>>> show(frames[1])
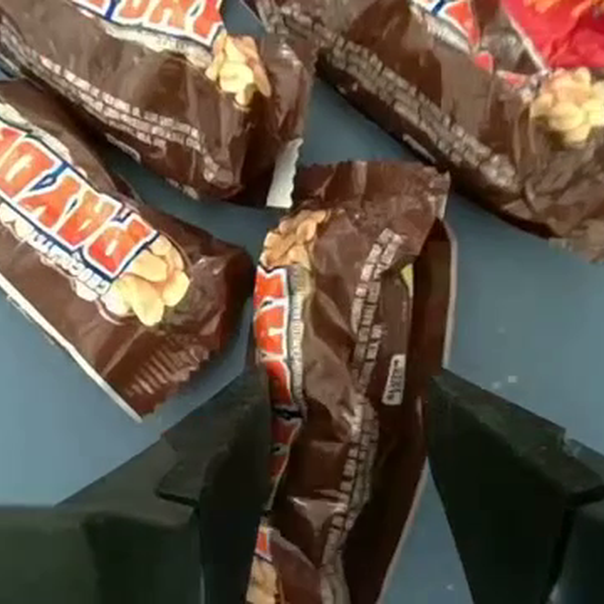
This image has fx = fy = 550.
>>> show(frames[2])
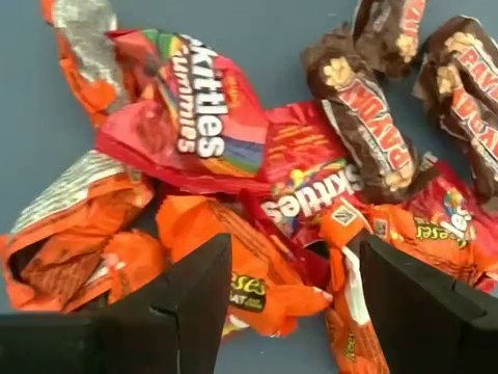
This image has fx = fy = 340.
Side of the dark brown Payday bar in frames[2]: right.
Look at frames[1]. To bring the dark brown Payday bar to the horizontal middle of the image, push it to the right.
